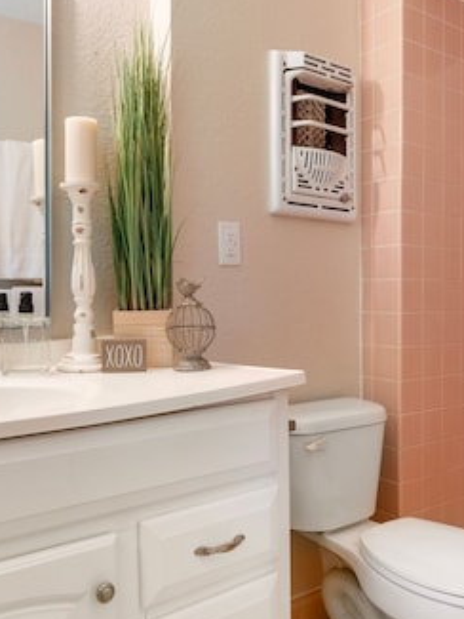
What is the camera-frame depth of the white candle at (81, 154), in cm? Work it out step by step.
Opposite edges: (81, 115), (81, 183)
Physical span across the view ≈ 15.5 cm
Apparent span = 183 − 115 = 68 px
Focal length ≈ 590 px
Distance = focal length × physical span ÷ apparent span = 590 × 15.5 ÷ 68 = 134.5 cm
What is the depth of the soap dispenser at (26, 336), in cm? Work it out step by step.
Opposite edges: (24, 287), (27, 372)
Physical span across the view ≈ 18.4 cm
Apparent span = √((27 − 24)² + (372 − 287)²) = 85 px
Distance = focal length × physical span ÷ apparent span = 590 × 18.4 ÷ 85 = 127.7 cm
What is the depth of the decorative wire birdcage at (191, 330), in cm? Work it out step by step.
Opposite edges: (198, 282), (184, 371)
Physical span across the view ≈ 20.3 cm
Apparent span = √((198 − 184)² + (371 − 282)²) = 90 px
Distance = focal length × physical span ÷ apparent span = 590 × 20.3 ÷ 90 = 133.1 cm
